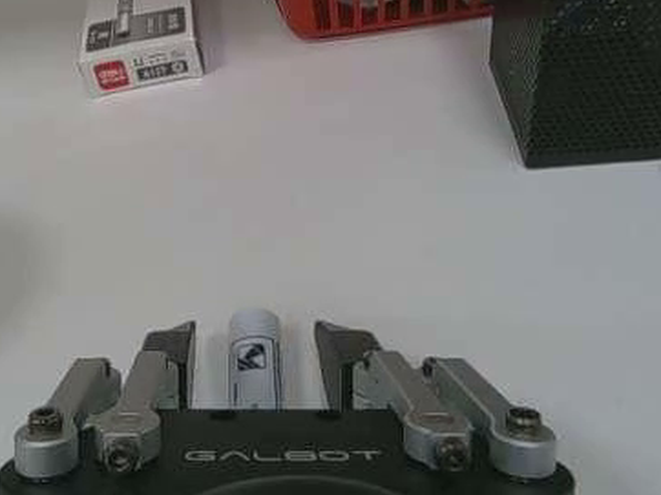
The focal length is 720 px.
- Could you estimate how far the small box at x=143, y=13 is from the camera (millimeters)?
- 341 mm
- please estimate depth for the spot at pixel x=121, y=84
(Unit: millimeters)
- 332 mm
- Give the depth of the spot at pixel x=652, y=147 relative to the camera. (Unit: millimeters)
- 270 mm
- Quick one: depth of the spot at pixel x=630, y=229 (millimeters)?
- 255 mm
